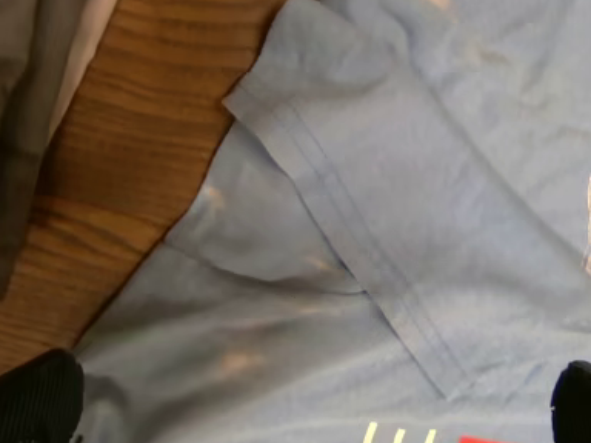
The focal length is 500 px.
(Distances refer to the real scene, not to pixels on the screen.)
The direct distance between the spot at x=291, y=237 and the spot at x=133, y=148 works out to 7.2 cm.
As the crow flies, the spot at x=520, y=93 to the spot at x=213, y=380 is 17.8 cm.
Relative to the camera, the spot at x=245, y=388 sits at a depth of 21.6 cm.
Along the camera's viewing axis, the spot at x=242, y=274 is 20.9 cm out.
The spot at x=133, y=148 lies at roughly 19.7 cm from the camera.
The camera sees the spot at x=213, y=380 at a depth of 21.4 cm.
By my estimate, the spot at x=77, y=440 is 20.9 cm from the camera.
